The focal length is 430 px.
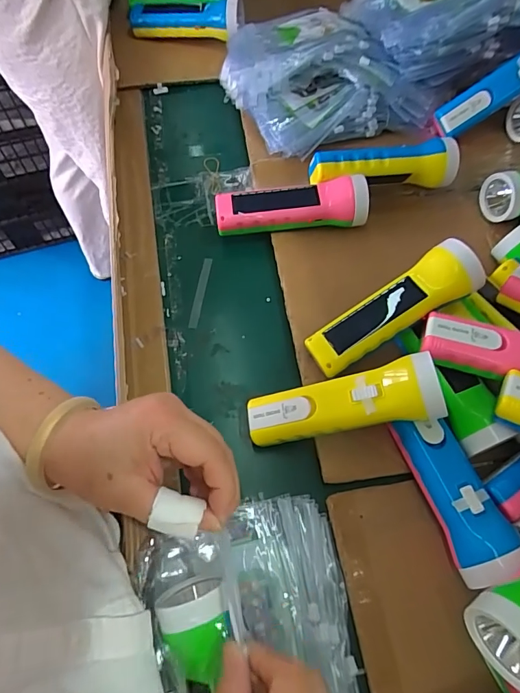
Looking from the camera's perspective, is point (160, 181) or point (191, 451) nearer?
point (191, 451)

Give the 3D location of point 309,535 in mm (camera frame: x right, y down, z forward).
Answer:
(41, 157, 355)

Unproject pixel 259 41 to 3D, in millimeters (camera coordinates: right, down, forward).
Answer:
(0, -367, 513)

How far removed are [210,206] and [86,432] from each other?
1.096 feet

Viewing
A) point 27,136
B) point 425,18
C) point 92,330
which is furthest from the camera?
point 92,330

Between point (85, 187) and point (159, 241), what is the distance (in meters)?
0.559

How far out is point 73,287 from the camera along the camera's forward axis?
55.40 inches

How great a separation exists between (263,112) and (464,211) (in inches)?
10.53

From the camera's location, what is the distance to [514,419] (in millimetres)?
322

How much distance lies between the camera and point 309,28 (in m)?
0.496

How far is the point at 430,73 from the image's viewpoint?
49.8 centimetres

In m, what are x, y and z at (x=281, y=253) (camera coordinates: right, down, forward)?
(0.024, -0.102, 0.469)

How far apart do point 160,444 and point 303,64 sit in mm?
459

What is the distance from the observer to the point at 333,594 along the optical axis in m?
0.336

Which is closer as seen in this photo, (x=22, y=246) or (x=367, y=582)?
(x=367, y=582)

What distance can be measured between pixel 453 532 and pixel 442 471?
45 mm

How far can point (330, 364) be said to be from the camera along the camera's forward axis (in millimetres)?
373

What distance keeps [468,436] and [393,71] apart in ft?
1.380

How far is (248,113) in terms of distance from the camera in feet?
1.681

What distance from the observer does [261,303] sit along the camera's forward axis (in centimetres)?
45.7

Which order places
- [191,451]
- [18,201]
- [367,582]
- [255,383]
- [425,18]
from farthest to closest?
[18,201] → [425,18] → [255,383] → [367,582] → [191,451]

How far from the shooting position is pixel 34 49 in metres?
0.585

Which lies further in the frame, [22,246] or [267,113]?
[22,246]
